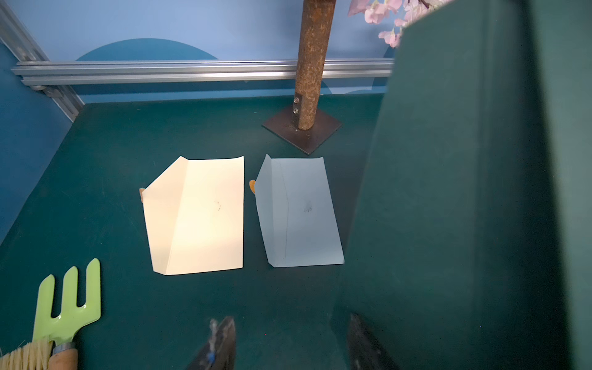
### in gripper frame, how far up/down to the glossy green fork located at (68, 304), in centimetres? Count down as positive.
14.5

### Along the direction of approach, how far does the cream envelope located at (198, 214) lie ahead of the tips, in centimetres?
23.9

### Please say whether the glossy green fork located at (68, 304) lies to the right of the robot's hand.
No

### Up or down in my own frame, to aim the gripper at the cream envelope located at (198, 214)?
down

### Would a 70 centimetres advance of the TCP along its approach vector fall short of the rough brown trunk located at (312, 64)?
No

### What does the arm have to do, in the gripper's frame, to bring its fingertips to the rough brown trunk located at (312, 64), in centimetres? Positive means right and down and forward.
(3.6, -12.4, 35.9)

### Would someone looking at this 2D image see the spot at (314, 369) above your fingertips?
No

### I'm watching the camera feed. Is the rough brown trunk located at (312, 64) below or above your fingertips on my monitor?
Above

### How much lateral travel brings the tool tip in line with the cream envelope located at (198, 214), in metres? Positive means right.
-0.157

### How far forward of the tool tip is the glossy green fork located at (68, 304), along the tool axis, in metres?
0.121

